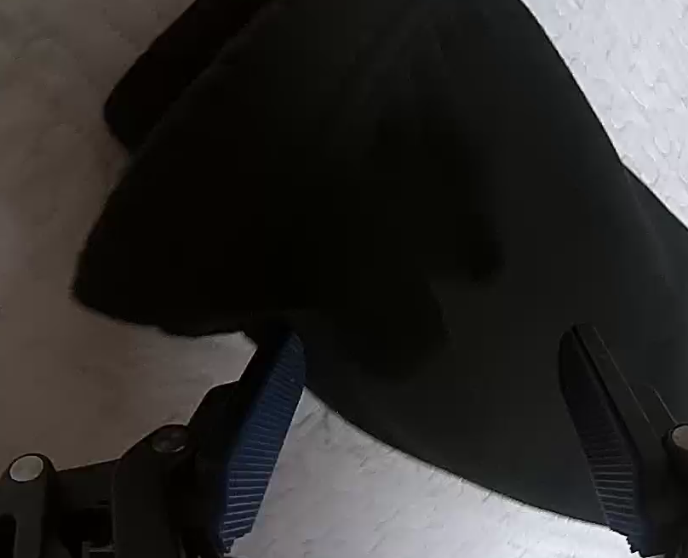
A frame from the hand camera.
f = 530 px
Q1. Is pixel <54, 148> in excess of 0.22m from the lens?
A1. no

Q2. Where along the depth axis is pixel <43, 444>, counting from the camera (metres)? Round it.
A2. 0.12m

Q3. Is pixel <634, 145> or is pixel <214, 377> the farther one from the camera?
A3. pixel <634, 145>

